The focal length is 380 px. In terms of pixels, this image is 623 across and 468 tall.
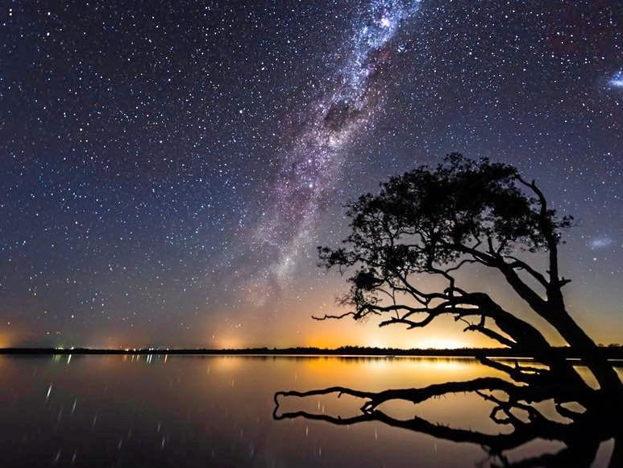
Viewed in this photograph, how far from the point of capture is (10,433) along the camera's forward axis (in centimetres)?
1354

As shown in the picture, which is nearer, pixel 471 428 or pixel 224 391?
pixel 471 428

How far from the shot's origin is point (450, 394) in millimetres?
26647

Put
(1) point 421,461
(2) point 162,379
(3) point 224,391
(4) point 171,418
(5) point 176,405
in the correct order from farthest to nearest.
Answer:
(2) point 162,379
(3) point 224,391
(5) point 176,405
(4) point 171,418
(1) point 421,461

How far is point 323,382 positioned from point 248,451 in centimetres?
2347

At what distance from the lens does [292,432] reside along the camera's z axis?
13.6m

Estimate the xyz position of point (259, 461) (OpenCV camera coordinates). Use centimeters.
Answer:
(-132, 584, 987)

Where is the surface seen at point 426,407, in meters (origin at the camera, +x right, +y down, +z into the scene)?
(6.29, 9.39, 20.57)

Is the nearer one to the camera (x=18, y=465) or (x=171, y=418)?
(x=18, y=465)

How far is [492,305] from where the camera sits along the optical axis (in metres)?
14.6

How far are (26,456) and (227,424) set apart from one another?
6657 millimetres

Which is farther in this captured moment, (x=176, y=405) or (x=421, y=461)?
(x=176, y=405)

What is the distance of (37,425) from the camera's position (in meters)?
15.0

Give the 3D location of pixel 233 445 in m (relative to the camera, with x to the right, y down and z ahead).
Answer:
(-2.39, 6.52, 11.91)

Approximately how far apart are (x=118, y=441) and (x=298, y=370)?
4184 centimetres

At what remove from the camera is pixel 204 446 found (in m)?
11.7

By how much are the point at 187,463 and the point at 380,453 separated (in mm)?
5105

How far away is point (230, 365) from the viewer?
73884 millimetres

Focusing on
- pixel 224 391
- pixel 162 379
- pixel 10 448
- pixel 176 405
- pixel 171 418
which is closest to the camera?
pixel 10 448

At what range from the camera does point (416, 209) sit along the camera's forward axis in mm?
16731

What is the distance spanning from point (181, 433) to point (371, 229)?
36.7ft

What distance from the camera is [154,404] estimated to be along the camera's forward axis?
2111cm

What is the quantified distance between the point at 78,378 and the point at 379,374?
102 ft
